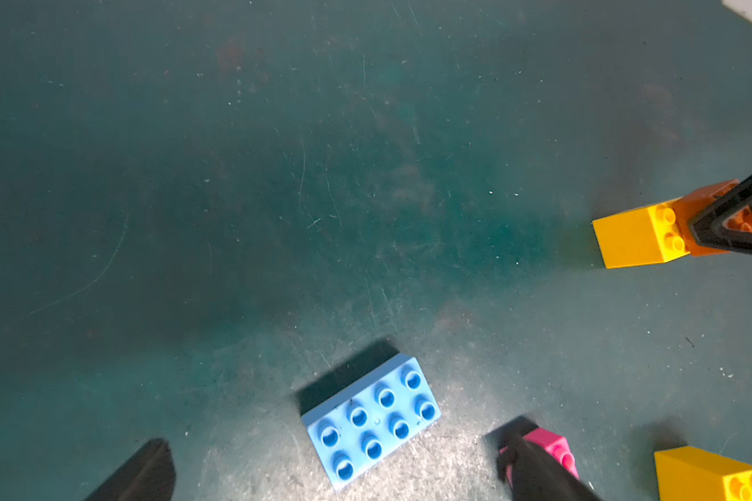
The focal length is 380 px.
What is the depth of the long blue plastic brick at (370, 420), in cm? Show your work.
Physical span ≈ 6.1 cm
Edges: (318, 454), (427, 384)
Span in pixels = √((427 - 318)² + (454 - 384)²) = 130 px
Depth = focal length × physical span / span in pixels = 380 × 6.1 / 130 = 17.8 cm
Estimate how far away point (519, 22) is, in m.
0.260
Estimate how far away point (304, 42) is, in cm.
21.9
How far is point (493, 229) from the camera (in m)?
0.234
